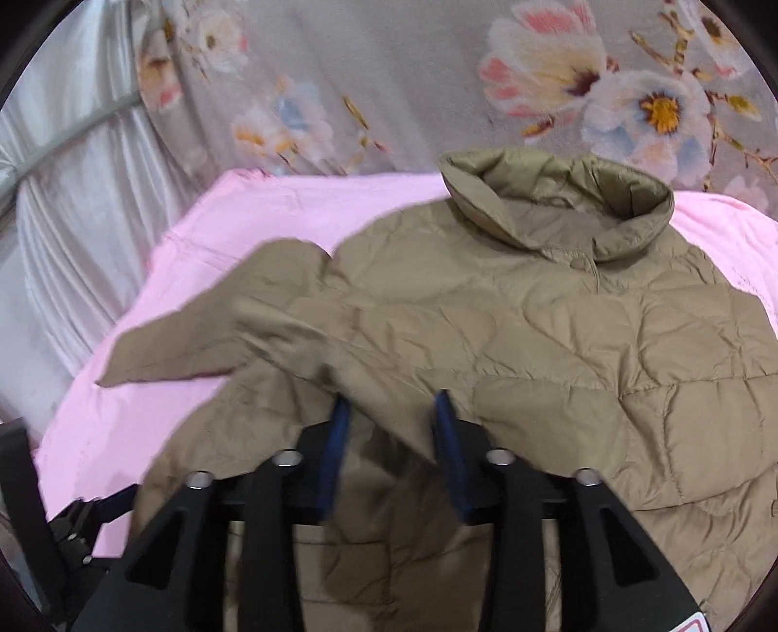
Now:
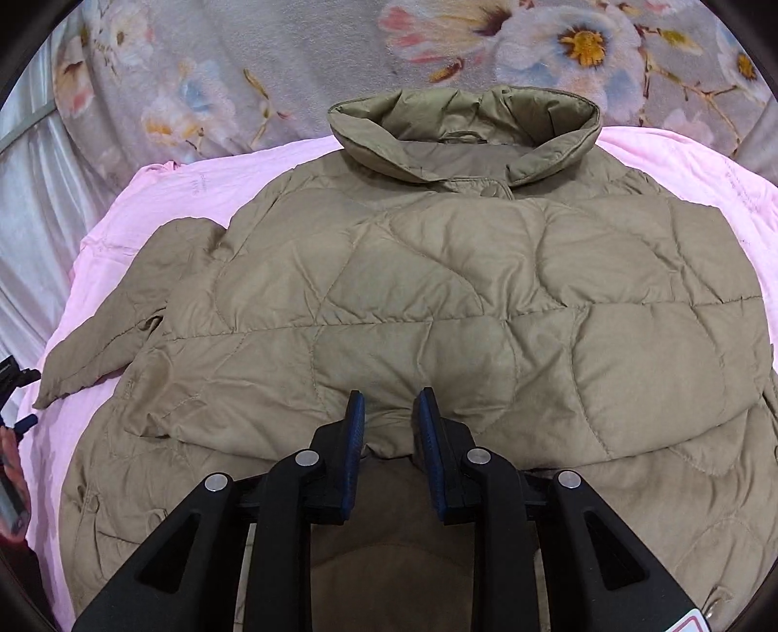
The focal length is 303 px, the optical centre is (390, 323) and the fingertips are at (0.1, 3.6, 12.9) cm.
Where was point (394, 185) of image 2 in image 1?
[499, 246]
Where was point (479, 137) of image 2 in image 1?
[567, 203]
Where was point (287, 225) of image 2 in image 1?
[401, 267]
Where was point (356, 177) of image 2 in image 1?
[464, 230]
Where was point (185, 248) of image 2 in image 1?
[294, 270]
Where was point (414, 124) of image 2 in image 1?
[513, 184]
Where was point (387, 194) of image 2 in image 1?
[493, 253]
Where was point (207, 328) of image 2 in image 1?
[354, 358]
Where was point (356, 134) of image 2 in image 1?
[472, 195]
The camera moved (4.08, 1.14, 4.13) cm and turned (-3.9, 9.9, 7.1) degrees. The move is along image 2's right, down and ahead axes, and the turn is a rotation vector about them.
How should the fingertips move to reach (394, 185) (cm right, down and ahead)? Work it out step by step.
Match in image 1: (499, 246)
Lens distortion: too large to triangulate
Depth by eye ≈ 21.5 cm
Right of the camera ≈ 0.3 cm
Down from the camera ≈ -10.5 cm
Offset = (right, down, depth) - fingertips = (0.3, -10.5, 21.5) - (0.1, 3.6, 12.9) = (0.2, -14.1, 8.6) cm
Between the fingers? no
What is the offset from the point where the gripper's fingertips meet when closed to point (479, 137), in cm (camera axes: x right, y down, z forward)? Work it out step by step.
Match in image 1: (567, 203)
Lens distortion: too large to triangulate
Depth by eye ≈ 24.8 cm
Right of the camera ≈ 8.8 cm
Down from the camera ≈ -18.3 cm
Offset = (right, down, depth) - fingertips = (8.8, -18.3, 24.8) - (0.1, 3.6, 12.9) = (8.7, -21.9, 11.9) cm
Between the fingers? no
